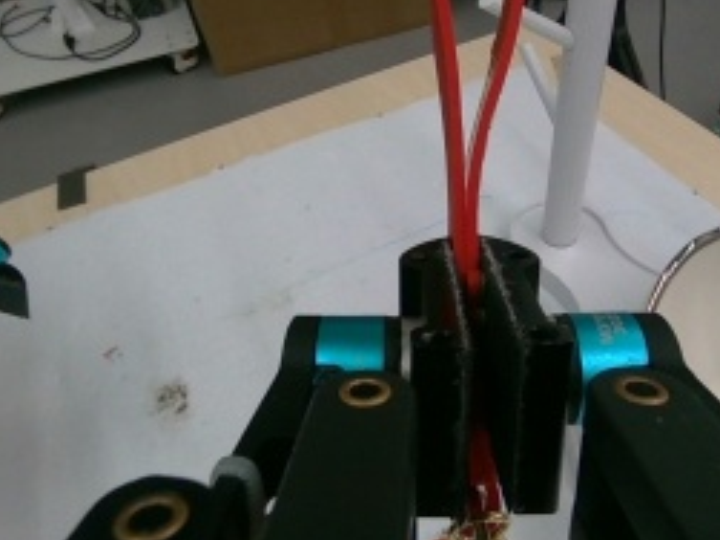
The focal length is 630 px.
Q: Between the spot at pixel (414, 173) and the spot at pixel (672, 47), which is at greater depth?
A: the spot at pixel (672, 47)
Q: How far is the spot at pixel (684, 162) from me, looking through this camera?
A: ~40.8 cm
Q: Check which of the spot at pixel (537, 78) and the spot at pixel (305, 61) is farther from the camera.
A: the spot at pixel (305, 61)
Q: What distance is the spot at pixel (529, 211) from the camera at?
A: ~37.4 cm
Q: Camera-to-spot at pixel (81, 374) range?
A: ~35.1 cm
